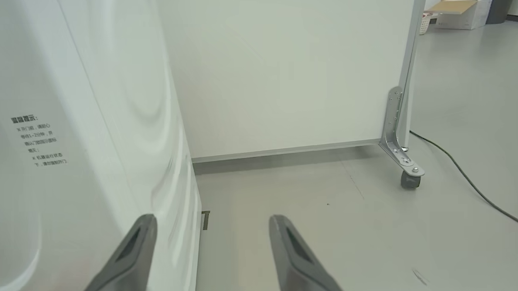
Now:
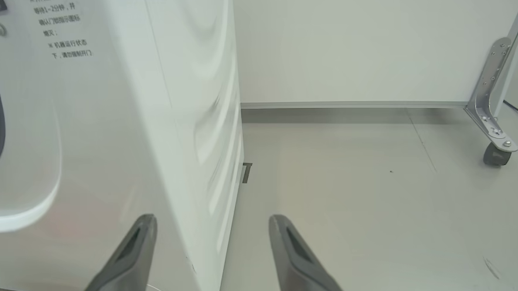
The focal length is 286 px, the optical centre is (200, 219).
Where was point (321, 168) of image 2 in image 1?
[270, 208]
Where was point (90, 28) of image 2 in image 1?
[64, 145]
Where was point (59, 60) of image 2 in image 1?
[40, 167]
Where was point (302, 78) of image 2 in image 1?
[242, 134]
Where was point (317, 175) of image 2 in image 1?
[267, 215]
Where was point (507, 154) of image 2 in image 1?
[417, 178]
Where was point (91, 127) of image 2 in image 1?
[67, 211]
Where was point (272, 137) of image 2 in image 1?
[224, 186]
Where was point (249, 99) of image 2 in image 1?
[198, 154]
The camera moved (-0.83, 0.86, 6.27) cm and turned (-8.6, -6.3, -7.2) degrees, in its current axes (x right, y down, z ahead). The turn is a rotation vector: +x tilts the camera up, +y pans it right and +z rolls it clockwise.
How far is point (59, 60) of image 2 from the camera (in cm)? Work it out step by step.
In image 1: (40, 167)
Lens distortion: small
Without the rotation = (40, 167) rotated by (8.6, 6.3, 7.2) degrees = (83, 107)
Disparity in y = 107 − 60 = 47 px
Pixels from centre = 107 − 219 = -112 px
Depth = (focal length × move down − pixels from centre × move ahead) ÷ disparity = (286 × 0.86 − (-112) × 6.27) ÷ 47 = (245.96 − (-702.24)) ÷ 47 = 948.2 ÷ 47 = 20.2 cm
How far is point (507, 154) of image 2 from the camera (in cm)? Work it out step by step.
In image 1: (417, 178)
Lens distortion: too large to triangulate
Depth by eye ≈ 60.4 cm
